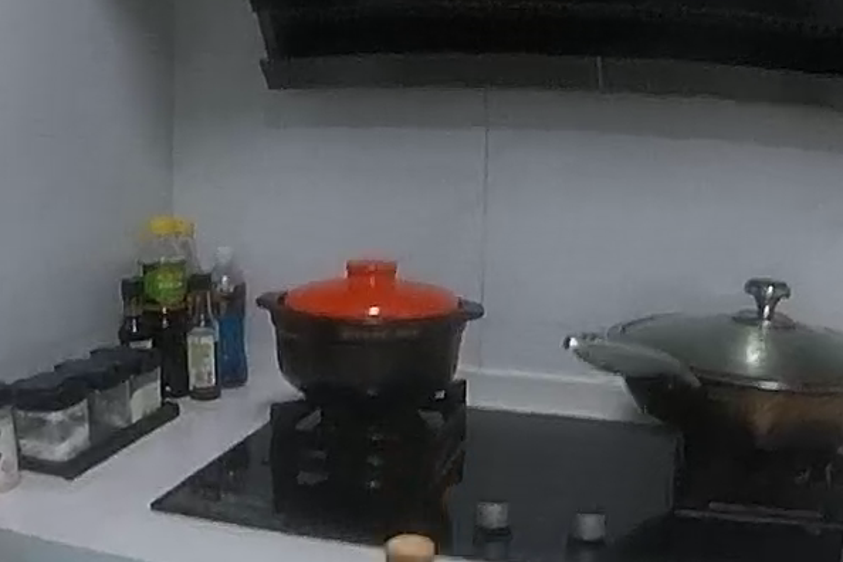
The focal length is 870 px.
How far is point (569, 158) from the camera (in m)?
1.113
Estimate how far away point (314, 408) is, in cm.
96.3
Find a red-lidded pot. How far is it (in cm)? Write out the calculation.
Position in the image: (358, 339)
Endpoints: (278, 366), (475, 302)
Span in pixels = √((475 − 278)² + (366 − 302)²) = 207 px
Actual span ≈ 22.4 cm
Depth = focal length × actual span / span in pixels = 870 × 22.4 / 207 = 94.1 cm
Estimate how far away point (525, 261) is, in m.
1.166
